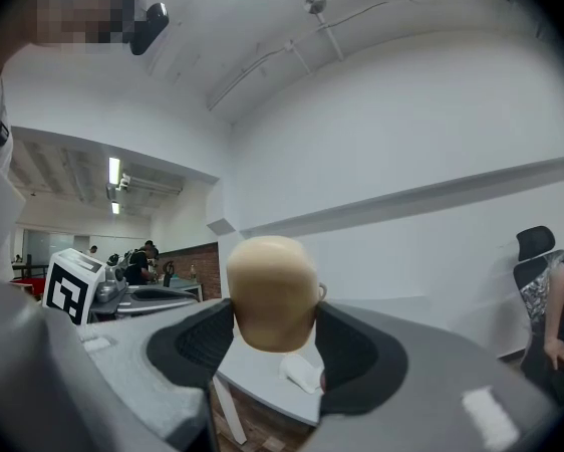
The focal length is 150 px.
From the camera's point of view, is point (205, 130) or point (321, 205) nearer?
point (321, 205)

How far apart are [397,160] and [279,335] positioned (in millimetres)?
1123

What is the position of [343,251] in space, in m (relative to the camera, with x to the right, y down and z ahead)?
(0.461, 0.189, 1.083)

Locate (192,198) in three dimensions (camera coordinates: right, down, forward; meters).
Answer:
(-1.635, -0.512, 2.473)

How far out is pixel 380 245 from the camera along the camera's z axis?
938 millimetres

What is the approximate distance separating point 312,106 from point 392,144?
0.791 m

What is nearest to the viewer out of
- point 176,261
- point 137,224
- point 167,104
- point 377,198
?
point 377,198

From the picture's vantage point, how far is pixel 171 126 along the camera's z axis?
1106 millimetres

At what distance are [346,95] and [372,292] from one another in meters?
1.550

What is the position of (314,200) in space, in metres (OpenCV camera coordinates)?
(0.242, -0.189, 1.101)

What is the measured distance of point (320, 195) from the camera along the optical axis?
3.527 ft

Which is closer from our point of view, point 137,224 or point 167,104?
point 167,104

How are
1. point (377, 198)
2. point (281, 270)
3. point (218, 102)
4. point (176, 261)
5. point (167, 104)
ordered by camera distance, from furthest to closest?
point (176, 261), point (218, 102), point (167, 104), point (377, 198), point (281, 270)

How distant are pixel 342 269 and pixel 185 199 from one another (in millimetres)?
3009

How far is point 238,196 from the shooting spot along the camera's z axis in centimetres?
159.9

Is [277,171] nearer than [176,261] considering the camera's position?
Yes

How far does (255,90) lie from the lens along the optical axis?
141.0 centimetres

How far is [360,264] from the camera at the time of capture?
1.004 metres

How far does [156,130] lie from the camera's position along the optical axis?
3.214ft

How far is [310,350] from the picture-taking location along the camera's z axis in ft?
1.688

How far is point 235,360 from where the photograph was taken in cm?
45.5

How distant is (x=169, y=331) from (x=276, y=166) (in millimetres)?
1421

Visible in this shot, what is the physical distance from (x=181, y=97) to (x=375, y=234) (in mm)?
2348
